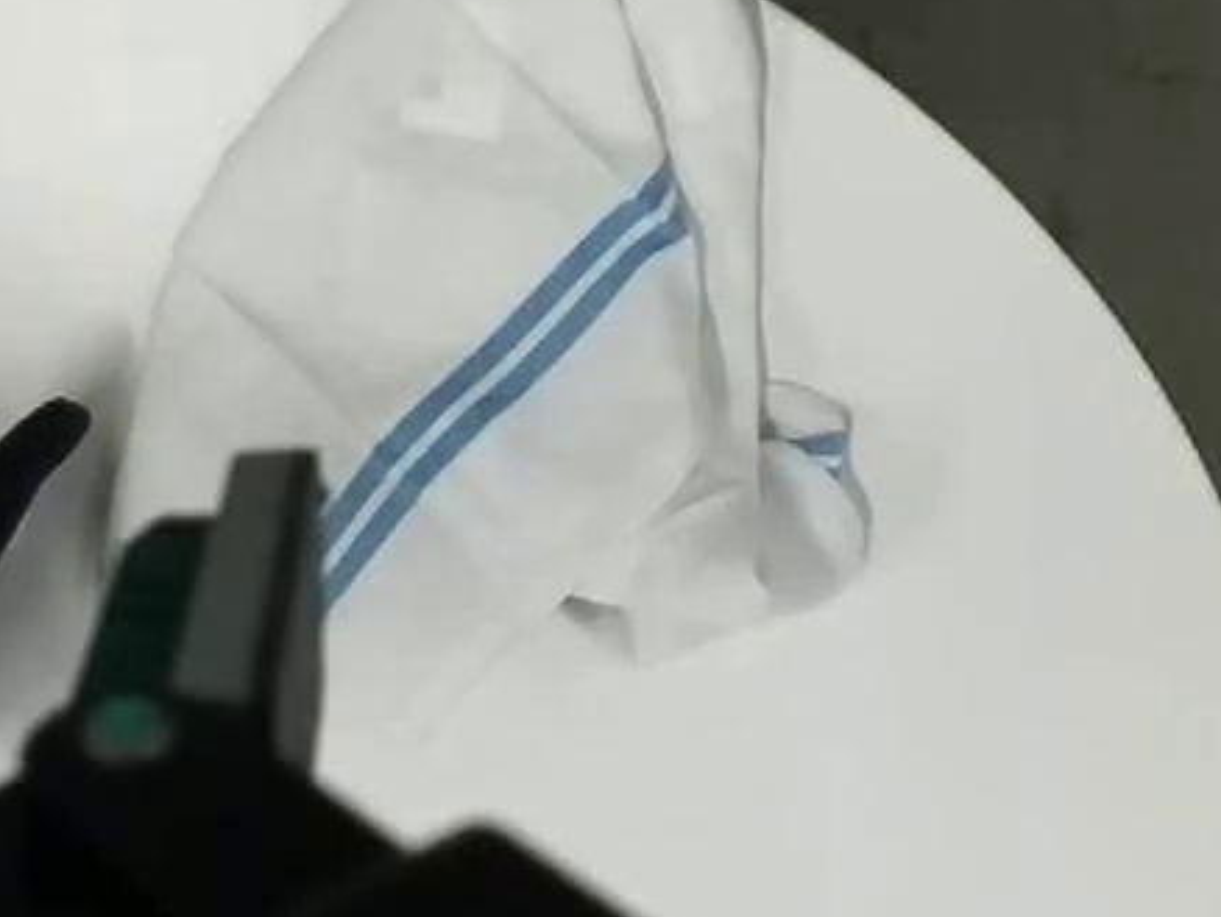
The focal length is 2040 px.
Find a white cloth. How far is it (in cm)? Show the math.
Pixel: (433, 238)
Opposite edges: (161, 297), (760, 191)
Size in the image = √((760 − 161)² + (297 − 191)²) = 608 px
True size ≈ 23.2 cm
Depth = focal length × true size / size in the image = 2040 × 23.2 / 608 = 77.8 cm
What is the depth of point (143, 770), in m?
0.113
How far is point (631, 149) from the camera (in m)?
0.734
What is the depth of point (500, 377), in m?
0.753
